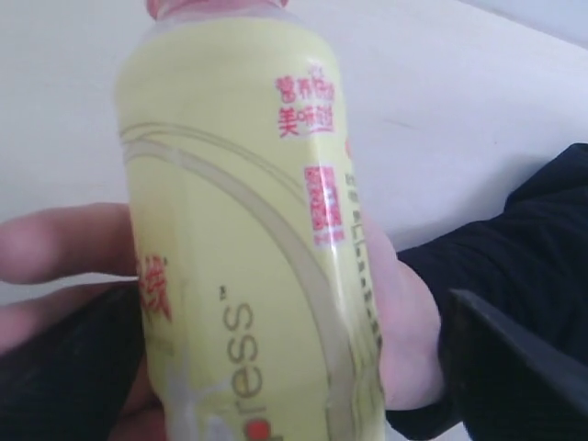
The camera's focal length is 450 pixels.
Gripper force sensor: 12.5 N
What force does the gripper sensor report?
The gripper force sensor reports 12.5 N.
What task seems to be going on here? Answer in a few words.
Handing over or holding up a bottle
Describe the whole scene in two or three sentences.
A person's hand holds a pale yellow bottle with red Chinese writing and curved lines on its label, close to the camera. The person's dark sleeve is visible on the right. Behind them is a plain, whitish surface, and dark, blurry shapes show at the lower left and right edges.
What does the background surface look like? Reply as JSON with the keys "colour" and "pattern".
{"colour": "white", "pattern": "plain"}
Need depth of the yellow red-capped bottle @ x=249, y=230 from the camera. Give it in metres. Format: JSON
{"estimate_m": 0.087}
